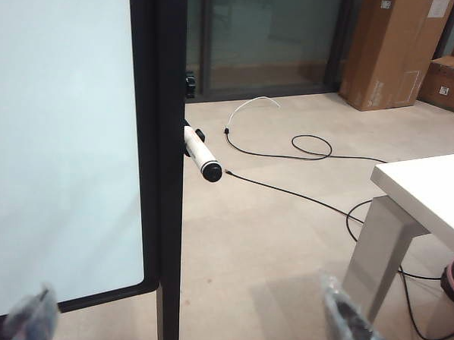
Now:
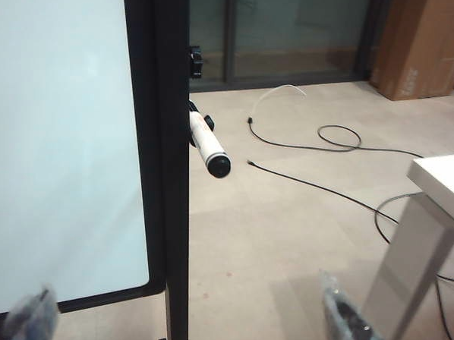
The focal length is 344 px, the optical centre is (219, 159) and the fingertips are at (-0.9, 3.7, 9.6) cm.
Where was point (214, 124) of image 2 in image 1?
[205, 137]
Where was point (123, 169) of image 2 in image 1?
[123, 178]
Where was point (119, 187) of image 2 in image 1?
[118, 195]
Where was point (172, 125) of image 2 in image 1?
[169, 138]
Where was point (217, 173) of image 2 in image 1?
[211, 178]
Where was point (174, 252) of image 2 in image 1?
[168, 252]
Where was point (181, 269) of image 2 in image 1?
[173, 267]
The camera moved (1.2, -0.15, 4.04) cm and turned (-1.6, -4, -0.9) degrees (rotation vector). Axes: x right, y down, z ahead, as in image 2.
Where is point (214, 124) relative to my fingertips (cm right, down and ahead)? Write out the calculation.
In image 1: (205, 137)
Lens distortion: small
Corrected for the turn = (205, 137) rotated by (1.6, 4, 0.9) degrees = (229, 127)
Parallax in x = 229 − 214 = 15 px
Pixels from centre = 229 − 219 = 10 px
Depth = (focal length × move right − pixels from centre × move ahead) / parallax = (344 × 1.2 − 10 × 4.04) / 15 = (412.8 − 40.4) / 15 = 372.4 / 15 = 24.8 cm
Right of the camera = (x − centre x) × depth / focal length = (214 − 219) × 24.8 / 344 = -0.4 cm
Down from the camera = (y − centre y) × depth / focal length = (124 − 159) × 24.8 / 344 = -2.5 cm
From the fingertips = (right, down, depth) − fingertips = (-0.4, -2.5, 24.8) − (-0.9, 3.7, 9.6) = (0.5, -6.2, 15.2) cm
If I closed now, would that point be between the fingertips? no
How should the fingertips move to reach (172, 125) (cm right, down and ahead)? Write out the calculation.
In image 1: (169, 138)
Lens distortion: small
Corrected for the turn = (169, 138) rotated by (1.6, 4, 0.9) degrees = (194, 128)
Parallax in x = 194 − 172 = 22 px
Pixels from centre = 194 − 219 = -25 px
Depth = (focal length × move right − pixels from centre × move ahead) / parallax = (344 × 1.2 − (-25) × 4.04) / 22 = (412.8 − (-101)) / 22 = 513.8 / 22 = 23.4 cm
Right of the camera = (x − centre x) × depth / focal length = (172 − 219) × 23.4 / 344 = -3.2 cm
Down from the camera = (y − centre y) × depth / focal length = (125 − 159) × 23.4 / 344 = -2.3 cm
From the fingertips = (right, down, depth) − fingertips = (-3.2, -2.3, 23.4) − (-0.9, 3.7, 9.6) = (-2.3, -6.0, 13.8) cm
If I closed now, would that point be between the fingertips? no
